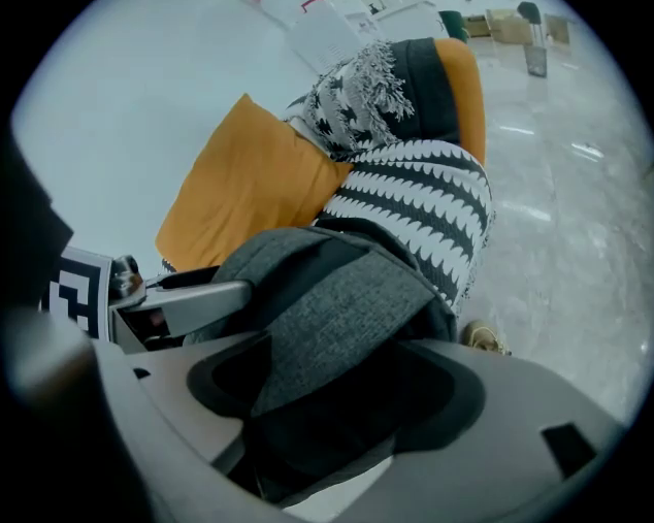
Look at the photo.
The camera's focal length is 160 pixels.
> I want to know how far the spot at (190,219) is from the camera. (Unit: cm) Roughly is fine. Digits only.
29
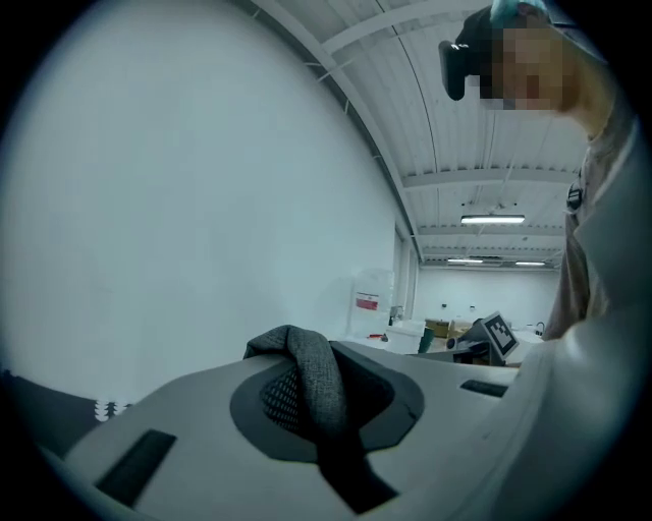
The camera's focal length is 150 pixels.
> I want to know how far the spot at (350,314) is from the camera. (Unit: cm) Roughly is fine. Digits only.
108
